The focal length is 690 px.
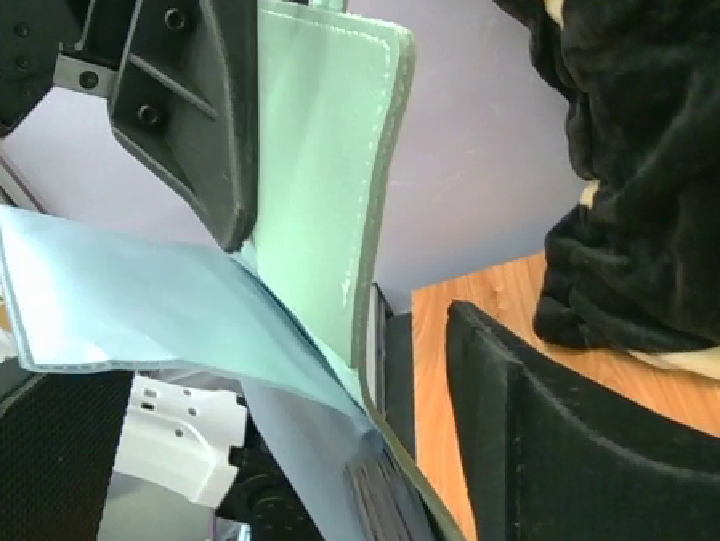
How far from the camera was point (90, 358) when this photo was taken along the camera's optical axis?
10.5 centimetres

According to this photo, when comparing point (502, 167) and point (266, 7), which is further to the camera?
point (502, 167)

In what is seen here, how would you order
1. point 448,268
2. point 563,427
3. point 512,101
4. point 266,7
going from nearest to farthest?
1. point 563,427
2. point 266,7
3. point 512,101
4. point 448,268

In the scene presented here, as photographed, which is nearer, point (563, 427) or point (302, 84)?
point (563, 427)

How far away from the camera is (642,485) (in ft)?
0.21

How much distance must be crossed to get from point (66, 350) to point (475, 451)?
7.3 cm

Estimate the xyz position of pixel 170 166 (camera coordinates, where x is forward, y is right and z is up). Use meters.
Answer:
(0.188, -0.053, 0.029)

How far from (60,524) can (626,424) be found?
0.275 feet

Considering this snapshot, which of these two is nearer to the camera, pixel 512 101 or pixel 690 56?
pixel 690 56

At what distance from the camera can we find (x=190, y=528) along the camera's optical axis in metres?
0.63

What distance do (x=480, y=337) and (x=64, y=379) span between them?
0.229 feet

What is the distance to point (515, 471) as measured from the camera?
0.10 meters

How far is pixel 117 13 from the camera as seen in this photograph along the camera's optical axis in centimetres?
20.6

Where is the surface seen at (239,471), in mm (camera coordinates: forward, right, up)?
(442, -77, -127)

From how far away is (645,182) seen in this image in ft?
1.58

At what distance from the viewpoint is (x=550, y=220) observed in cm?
71.6

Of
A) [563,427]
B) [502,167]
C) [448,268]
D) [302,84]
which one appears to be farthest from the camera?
[448,268]

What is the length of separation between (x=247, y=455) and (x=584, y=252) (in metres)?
0.31

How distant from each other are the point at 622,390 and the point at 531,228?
0.715ft

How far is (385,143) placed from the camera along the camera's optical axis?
113 millimetres

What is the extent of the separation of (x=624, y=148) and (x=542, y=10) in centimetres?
11.6

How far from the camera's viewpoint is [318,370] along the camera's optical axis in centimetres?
13.4

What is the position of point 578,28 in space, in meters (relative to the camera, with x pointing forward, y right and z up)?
(0.467, 0.148, 0.165)
